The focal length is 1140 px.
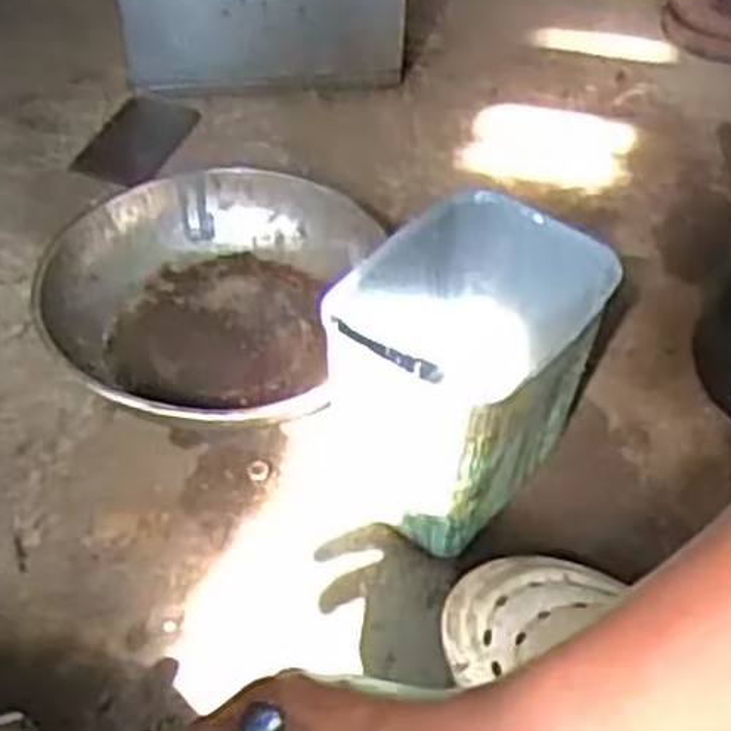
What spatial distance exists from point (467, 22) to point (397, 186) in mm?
283

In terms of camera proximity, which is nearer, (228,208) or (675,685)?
(675,685)

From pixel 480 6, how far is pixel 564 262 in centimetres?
62.6

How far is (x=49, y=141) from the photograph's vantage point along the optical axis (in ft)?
3.560

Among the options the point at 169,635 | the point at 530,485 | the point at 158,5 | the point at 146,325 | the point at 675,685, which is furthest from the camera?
the point at 158,5

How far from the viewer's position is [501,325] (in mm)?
795

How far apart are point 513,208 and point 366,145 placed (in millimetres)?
377

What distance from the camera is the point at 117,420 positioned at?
31.39 inches

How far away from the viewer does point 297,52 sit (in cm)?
110.7

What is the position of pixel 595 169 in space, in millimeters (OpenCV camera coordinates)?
(208, -178, 1033)

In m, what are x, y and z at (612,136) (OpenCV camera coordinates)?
(0.230, -0.213, 1.066)

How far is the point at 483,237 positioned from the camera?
729mm

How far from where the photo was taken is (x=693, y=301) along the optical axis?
0.890m

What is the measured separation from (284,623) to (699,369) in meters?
0.371

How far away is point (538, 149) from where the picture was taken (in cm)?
105.5

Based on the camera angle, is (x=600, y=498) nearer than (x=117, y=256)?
Yes

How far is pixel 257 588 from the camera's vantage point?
705 millimetres

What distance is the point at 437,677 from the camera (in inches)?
25.90

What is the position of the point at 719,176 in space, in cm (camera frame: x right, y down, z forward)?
(31.8, -17.0, 102.5)

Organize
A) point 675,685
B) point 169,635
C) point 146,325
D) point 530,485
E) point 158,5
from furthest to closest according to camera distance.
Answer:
point 158,5 > point 146,325 > point 530,485 > point 169,635 > point 675,685

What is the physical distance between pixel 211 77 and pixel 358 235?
345 millimetres

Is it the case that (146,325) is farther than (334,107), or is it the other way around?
(334,107)

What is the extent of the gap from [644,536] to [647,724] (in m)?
0.438
